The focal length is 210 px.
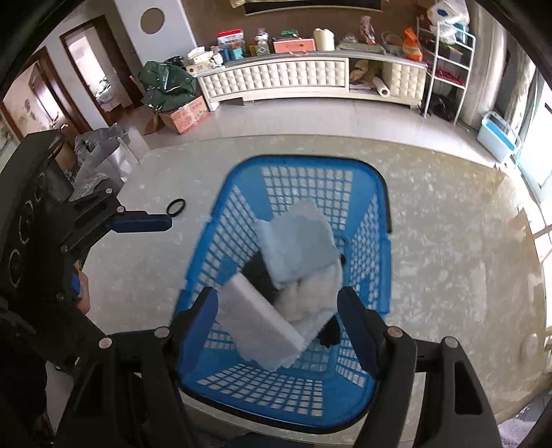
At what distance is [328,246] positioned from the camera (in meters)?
0.214

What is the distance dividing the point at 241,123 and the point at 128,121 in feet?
7.149

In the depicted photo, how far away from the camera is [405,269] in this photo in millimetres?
273

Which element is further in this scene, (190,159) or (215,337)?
(190,159)

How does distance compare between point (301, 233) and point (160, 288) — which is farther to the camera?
point (160, 288)

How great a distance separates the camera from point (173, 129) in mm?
1381

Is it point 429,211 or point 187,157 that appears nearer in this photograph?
point 429,211

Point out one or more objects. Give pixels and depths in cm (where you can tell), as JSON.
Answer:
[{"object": "black ring", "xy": [176, 207]}, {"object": "crumpled silver bag", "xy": [104, 159]}, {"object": "white foam slab", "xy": [259, 331]}, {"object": "white tufted cabinet", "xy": [293, 79], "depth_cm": 119.8}, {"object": "black cloth", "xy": [259, 272]}, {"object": "blue lattice basket", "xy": [214, 248], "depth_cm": 20.5}]

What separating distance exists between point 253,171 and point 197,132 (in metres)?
1.435

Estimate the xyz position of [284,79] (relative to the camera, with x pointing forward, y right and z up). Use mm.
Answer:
(1206, 47, 1111)

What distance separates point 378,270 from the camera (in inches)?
7.09

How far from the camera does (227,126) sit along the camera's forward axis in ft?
4.322

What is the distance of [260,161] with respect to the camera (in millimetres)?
243

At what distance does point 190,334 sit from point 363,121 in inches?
57.02

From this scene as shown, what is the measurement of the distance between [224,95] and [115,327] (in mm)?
1688

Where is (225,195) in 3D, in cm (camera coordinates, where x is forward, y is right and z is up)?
(22.2, -5.7, 4.3)

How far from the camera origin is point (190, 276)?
7.10 inches

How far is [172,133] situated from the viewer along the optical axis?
146.4 centimetres
